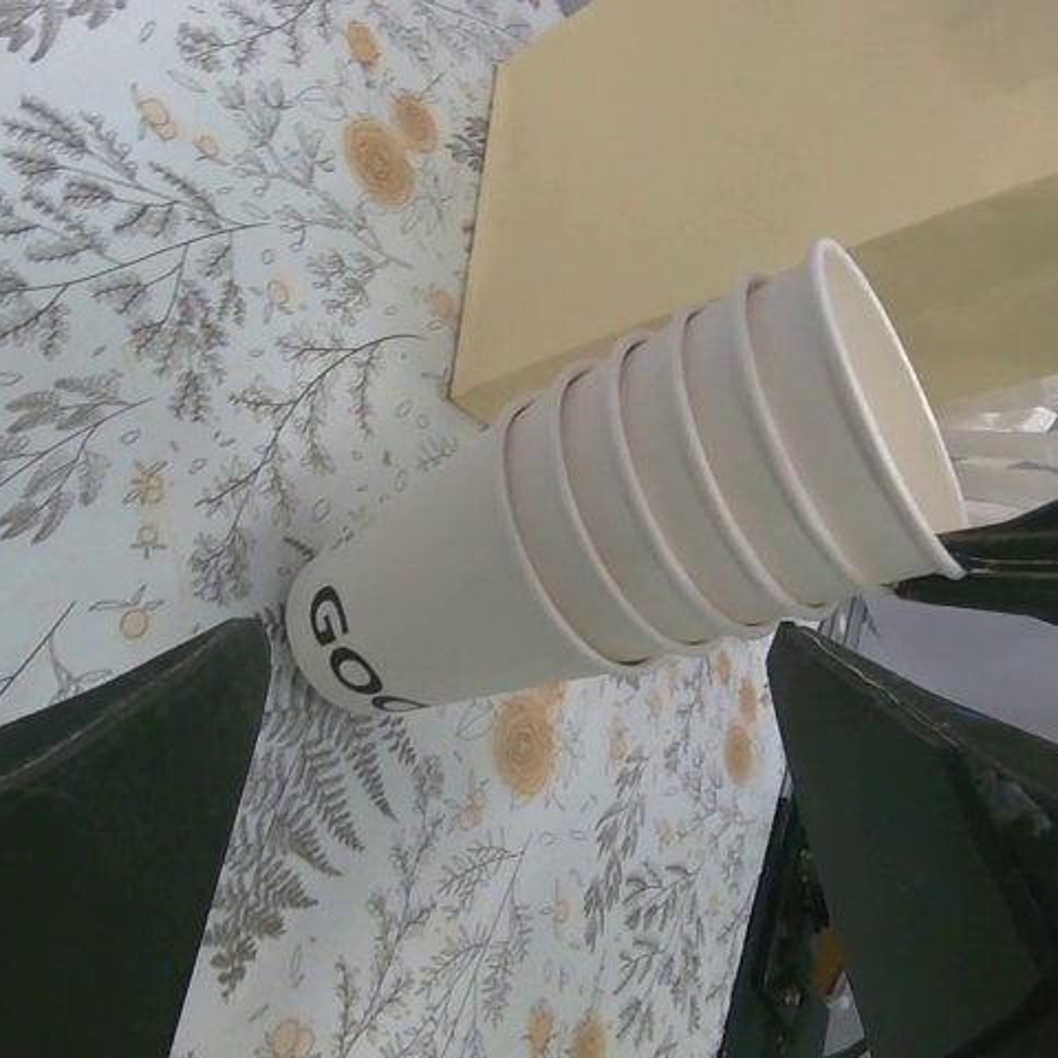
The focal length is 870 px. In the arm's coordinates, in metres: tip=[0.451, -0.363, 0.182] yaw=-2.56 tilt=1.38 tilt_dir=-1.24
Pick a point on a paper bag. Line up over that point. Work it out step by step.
Paper bag: pixel (997, 153)
Where the gripper would land: (82, 727)
Gap right in the image: about 0.128 m
Gap up in the image: about 0.164 m
Image right, in the arm's axes = (cos(yaw), sin(yaw)) = (cos(-2.56), sin(-2.56)) = (-0.836, -0.549)
Image up, in the arm's axes = (-sin(yaw), cos(yaw)) = (0.549, -0.836)
Move = gap right * image right + gap up * image up = 0.128 * (-0.836, -0.549) + 0.164 * (0.549, -0.836) = (-0.017, -0.207) m
New position = tip + move = (0.451, -0.363) + (-0.017, -0.207) = (0.434, -0.570) m
Distance to move = sqrt((-0.017)^2 + (-0.207)^2) = 0.208 m
Lined up to begin with (within 0.02 m)? 0.208 >= 0.02, so no
